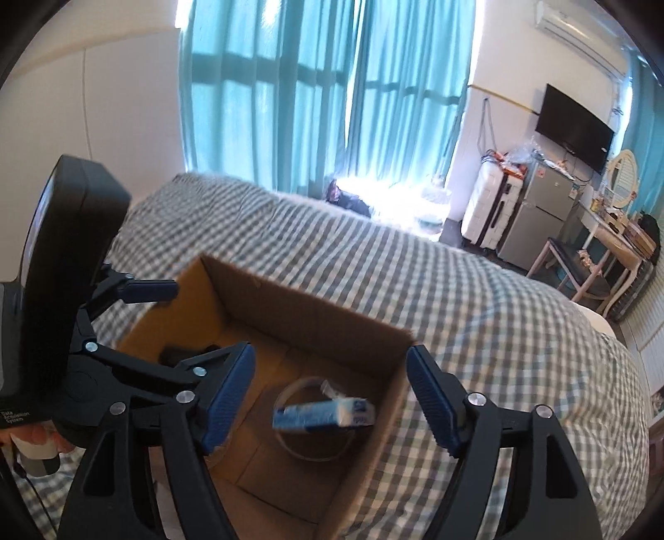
The camera sees the blue-and-white tissue pack at column 324, row 413 at a depth of 16.7 centimeters.
The camera sees the checked bedcover at column 477, row 316 at a depth of 27.8 centimeters.
The camera sees the spot at pixel column 225, row 204 at a depth of 49.7 centimeters.
The camera sees the spot at pixel column 536, row 322 at a depth of 23.9 centimeters.
